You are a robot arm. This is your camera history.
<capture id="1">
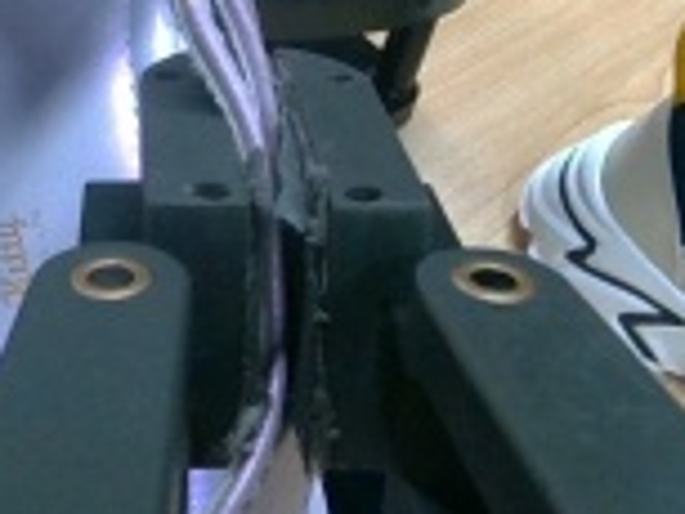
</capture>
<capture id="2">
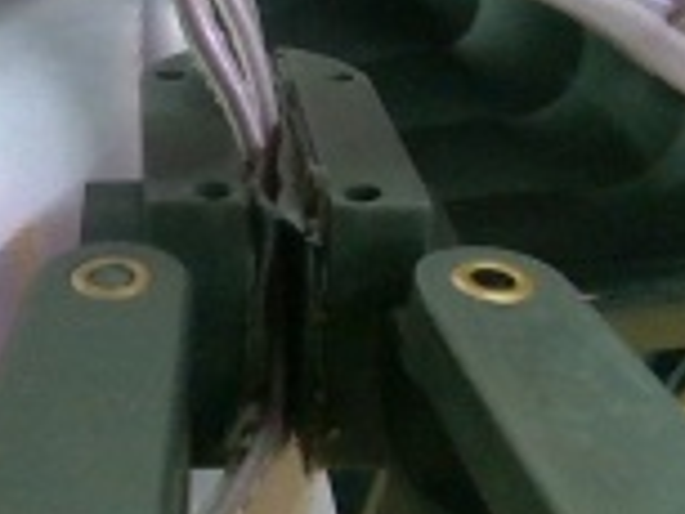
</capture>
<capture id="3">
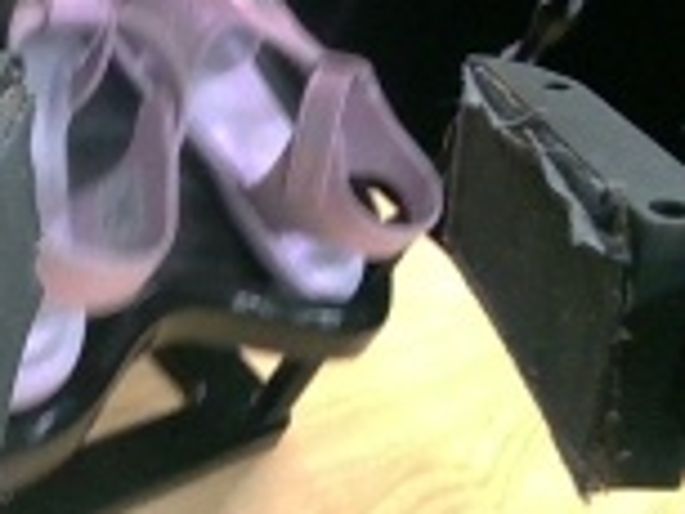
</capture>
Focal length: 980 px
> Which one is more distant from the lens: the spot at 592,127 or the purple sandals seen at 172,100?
purple sandals seen at 172,100
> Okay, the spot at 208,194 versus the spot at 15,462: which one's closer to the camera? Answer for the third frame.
spot at 15,462
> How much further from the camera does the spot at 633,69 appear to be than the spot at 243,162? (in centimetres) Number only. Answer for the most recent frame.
93.6
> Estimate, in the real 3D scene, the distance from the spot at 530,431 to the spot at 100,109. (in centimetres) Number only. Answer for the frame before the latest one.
8.0
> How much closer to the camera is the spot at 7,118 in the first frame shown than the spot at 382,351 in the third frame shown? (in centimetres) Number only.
46.1
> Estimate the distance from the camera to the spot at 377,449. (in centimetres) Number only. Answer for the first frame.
9.1
